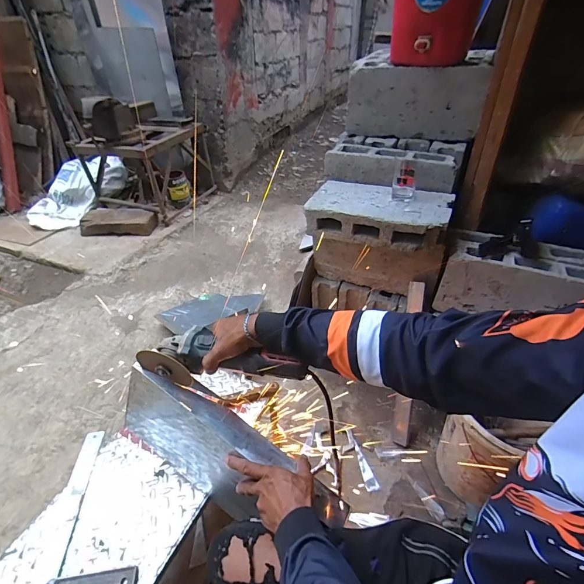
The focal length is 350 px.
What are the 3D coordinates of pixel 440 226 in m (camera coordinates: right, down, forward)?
(0.384, -0.170, 0.903)

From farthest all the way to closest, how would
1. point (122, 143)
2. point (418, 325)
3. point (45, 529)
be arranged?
point (122, 143)
point (45, 529)
point (418, 325)

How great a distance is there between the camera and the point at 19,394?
52.20 inches

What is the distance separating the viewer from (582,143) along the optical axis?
2.901 feet

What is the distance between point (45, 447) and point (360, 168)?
1.391 meters

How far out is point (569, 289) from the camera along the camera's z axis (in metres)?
0.852

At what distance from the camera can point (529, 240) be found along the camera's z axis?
101.3 centimetres

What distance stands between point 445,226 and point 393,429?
2.290 ft

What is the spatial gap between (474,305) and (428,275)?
157 millimetres

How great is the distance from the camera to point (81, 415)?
4.152ft

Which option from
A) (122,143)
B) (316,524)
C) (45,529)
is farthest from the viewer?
(122,143)

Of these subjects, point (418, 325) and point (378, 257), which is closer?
point (418, 325)

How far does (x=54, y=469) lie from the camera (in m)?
1.099

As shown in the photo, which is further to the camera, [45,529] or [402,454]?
[402,454]

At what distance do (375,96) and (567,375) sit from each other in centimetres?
107.3

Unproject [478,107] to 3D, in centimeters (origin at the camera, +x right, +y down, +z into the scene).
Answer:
(55.6, -54.8, 104.4)

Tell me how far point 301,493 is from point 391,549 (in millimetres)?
138

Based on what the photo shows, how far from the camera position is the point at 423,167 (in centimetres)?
102.2

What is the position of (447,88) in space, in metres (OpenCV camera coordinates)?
(0.452, -0.592, 1.021)

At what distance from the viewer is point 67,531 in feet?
2.275

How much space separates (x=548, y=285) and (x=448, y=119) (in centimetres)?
57.5

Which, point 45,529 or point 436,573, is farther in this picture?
point 45,529

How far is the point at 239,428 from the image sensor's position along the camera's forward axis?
59.9cm
